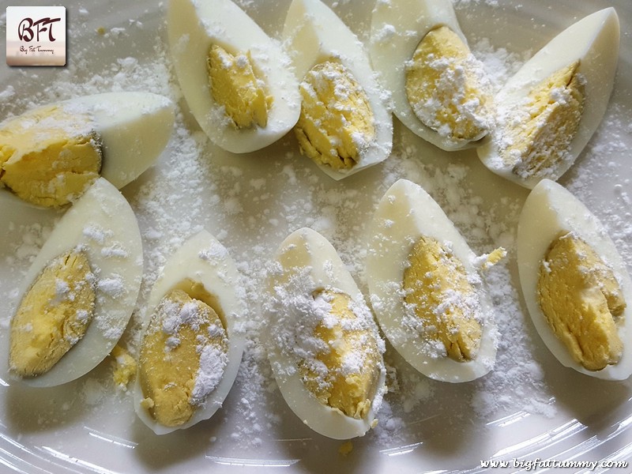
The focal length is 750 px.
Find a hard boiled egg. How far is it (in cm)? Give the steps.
Location: (323, 339)
Endpoints: (295, 231), (348, 437)
Apparent span = √((348 - 295)² + (437 - 231)²) = 213 px
Actual span ≈ 5.2 cm
Depth = focal length · actual span / apparent span = 750 · 5.2 / 213 = 18.3 cm
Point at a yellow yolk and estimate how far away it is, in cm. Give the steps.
Location: (177, 355)
Endpoints: (161, 423), (189, 297)
Apparent span = √((189 - 161)² + (423 - 297)²) = 129 px
Actual span ≈ 3.2 cm
Depth = focal length · actual span / apparent span = 750 · 3.2 / 129 = 18.6 cm
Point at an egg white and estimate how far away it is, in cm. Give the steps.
Location: (278, 311)
Endpoints: (299, 229), (325, 434)
Apparent span = √((325 - 299)² + (434 - 229)²) = 207 px
Actual span ≈ 5.2 cm
Depth = focal length · actual span / apparent span = 750 · 5.2 / 207 = 18.8 cm
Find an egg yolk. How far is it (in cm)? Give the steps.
Location: (581, 301)
Endpoints: (561, 236), (603, 367)
Apparent span = √((603 - 561)² + (367 - 236)²) = 138 px
Actual span ≈ 3.5 cm
Depth = focal length · actual span / apparent span = 750 · 3.5 / 138 = 19.0 cm
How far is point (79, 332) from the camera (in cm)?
18.8
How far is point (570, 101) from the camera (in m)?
0.200
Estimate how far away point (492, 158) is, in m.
0.202
